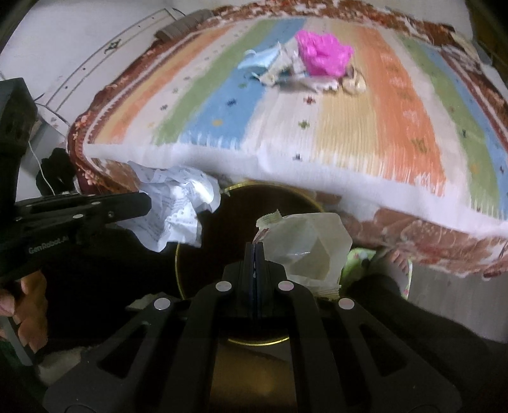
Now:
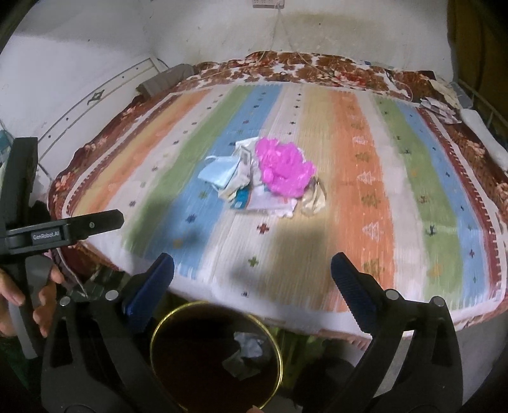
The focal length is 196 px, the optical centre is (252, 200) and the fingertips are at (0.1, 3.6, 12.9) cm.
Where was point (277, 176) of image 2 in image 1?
[319, 54]
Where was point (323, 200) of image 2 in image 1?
[364, 84]
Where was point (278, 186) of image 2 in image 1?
[321, 61]
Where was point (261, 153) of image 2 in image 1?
[302, 37]
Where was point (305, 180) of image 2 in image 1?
[346, 60]
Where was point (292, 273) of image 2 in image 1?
[345, 136]
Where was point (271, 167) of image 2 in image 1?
[314, 45]
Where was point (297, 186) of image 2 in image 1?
[339, 64]
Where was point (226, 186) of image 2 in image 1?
[269, 67]
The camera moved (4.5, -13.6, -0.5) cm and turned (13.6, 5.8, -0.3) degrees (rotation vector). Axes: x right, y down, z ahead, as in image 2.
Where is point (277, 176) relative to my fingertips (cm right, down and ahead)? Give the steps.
Same point in image 1: (319, 54)
Lens distortion: too large to triangulate
Estimated depth ≈ 30.0 cm
Right of the camera ≈ 3.9 cm
Down from the camera ≈ -3.9 cm
From the fingertips = (right, down, depth) - fingertips = (3.9, -3.9, 30.0) - (0.1, 3.6, 12.9) = (3.8, -7.5, 17.1) cm
Would the fingertips close on that exact spot? no
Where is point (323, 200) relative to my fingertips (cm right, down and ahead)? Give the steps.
Same point in image 1: (364, 84)
Lens distortion: too large to triangulate
Estimated depth ≈ 31.8 cm
Right of the camera ≈ 12.2 cm
Down from the camera ≈ -0.1 cm
From the fingertips = (right, down, depth) - fingertips = (12.2, -0.1, 31.8) - (0.1, 3.6, 12.9) = (12.1, -3.7, 18.9) cm
Would the fingertips close on that exact spot? no
